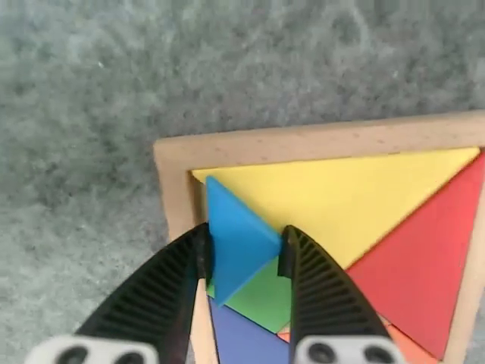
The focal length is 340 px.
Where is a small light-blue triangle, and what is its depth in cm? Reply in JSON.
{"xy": [231, 216], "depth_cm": 11.5}
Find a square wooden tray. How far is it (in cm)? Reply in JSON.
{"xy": [173, 183], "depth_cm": 11.9}
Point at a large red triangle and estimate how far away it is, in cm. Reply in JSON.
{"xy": [432, 258], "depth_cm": 13.1}
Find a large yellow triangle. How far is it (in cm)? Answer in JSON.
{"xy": [341, 193], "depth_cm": 12.0}
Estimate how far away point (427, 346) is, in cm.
15.0
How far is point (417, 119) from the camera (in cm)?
11.3
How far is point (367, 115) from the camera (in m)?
0.116
